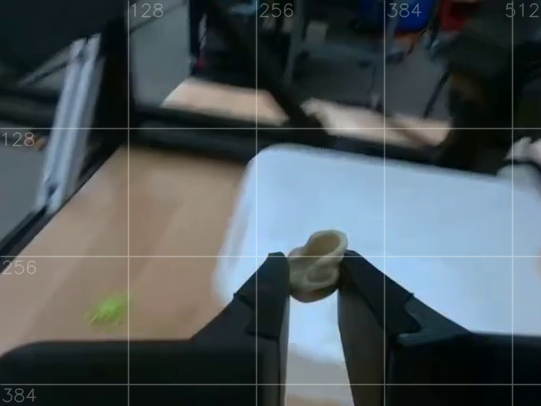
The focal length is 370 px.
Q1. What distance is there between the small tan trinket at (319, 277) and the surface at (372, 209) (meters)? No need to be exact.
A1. My estimate is 0.14m.

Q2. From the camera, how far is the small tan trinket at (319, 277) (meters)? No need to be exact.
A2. Depth: 0.10m.

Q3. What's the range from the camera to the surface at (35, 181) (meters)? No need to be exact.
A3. Estimated at 0.32m.

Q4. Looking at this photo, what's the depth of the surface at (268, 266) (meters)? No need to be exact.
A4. It's roughly 0.09m from the lens.

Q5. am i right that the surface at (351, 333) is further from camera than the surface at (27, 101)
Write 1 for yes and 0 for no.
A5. 0

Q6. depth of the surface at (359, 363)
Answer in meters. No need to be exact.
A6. Roughly 0.08m from the viewpoint.

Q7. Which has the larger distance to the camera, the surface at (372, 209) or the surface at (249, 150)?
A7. The surface at (249, 150) is deeper.

